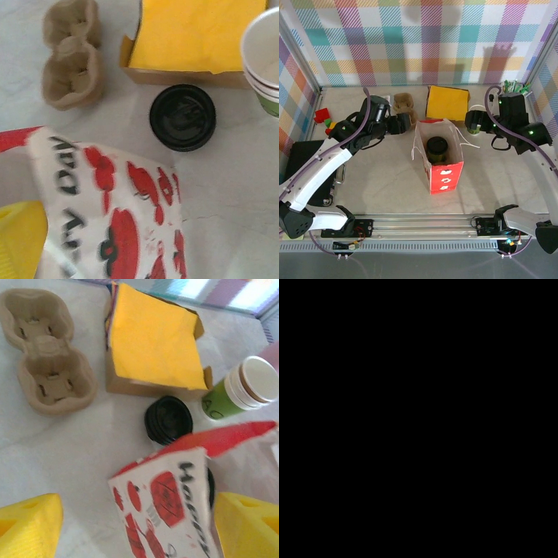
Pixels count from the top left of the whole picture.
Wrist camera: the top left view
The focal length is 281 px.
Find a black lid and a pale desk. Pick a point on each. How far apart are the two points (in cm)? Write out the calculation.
Black lid: at (183, 117), depth: about 39.3 cm
Pale desk: at (267, 172), depth: about 36.1 cm
Difference in the image plane: about 12.8 cm
Depth difference = 39.3 - 36.1 = 3.2 cm
Total distance = sqrt(difference in the image plane^2 + depth difference^2) = sqrt(12.8^2 + 3.2^2) = 13.2 cm
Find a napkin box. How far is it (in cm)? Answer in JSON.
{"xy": [196, 9], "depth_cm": 43.4}
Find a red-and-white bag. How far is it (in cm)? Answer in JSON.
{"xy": [114, 215], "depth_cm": 20.5}
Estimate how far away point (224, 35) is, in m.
0.404
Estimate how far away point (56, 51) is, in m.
0.477
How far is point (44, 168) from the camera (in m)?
0.168
